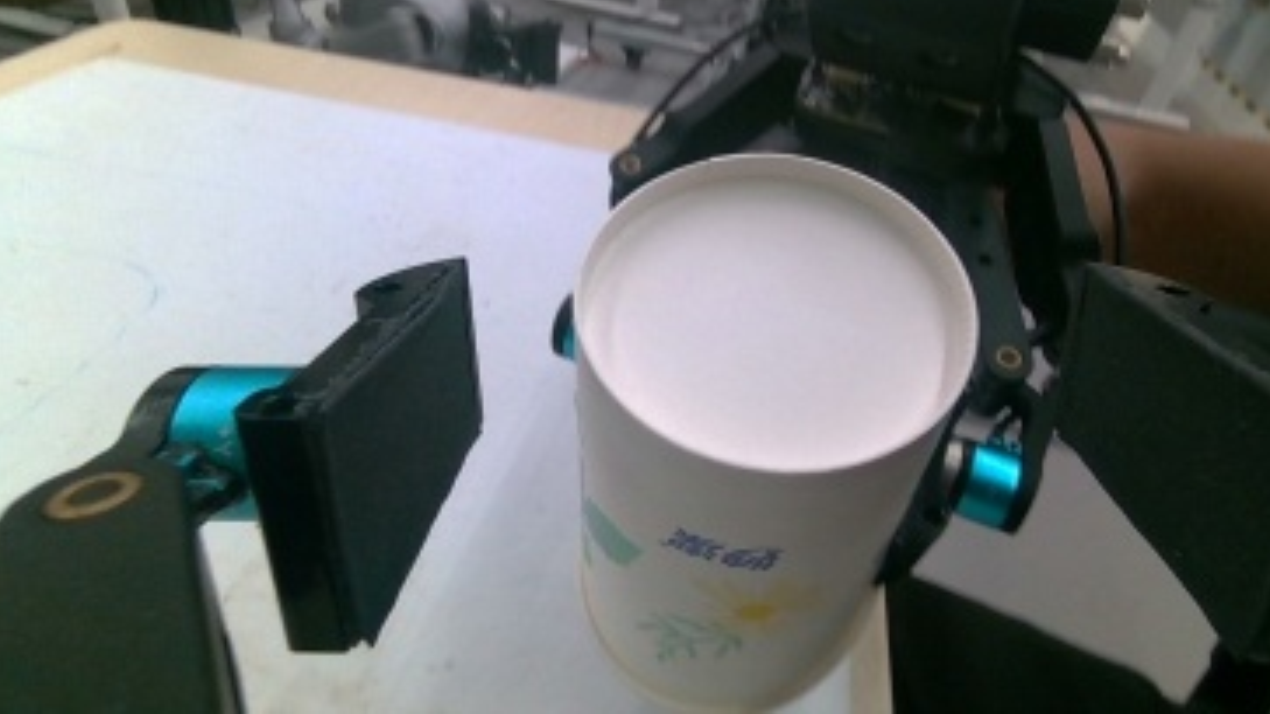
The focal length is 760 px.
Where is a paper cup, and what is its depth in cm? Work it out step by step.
Position in the image: (778, 316)
Opposite edges: (582, 432), (935, 432)
Span in pixels = 935 - 582 = 353 px
True span ≈ 4.3 cm
Distance = focal length × true span / span in pixels = 760 × 4.3 / 353 = 9.3 cm
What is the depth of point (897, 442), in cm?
8.4
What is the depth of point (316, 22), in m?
2.004
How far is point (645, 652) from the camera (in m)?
0.134
